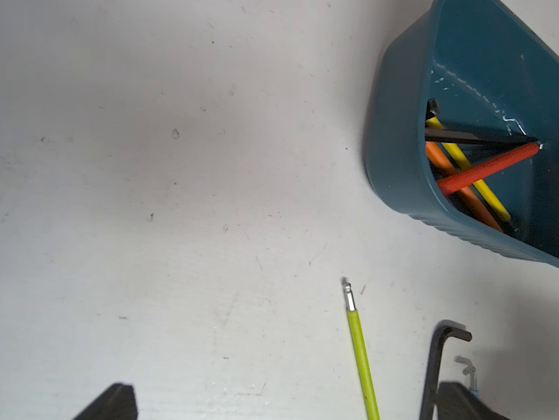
What is the distance that the fingertips are from the dark teal storage box @ (x=469, y=58), in mm? A rough figure will do. Say it as you would aloud.
Answer:
two hundred ninety-eight millimetres
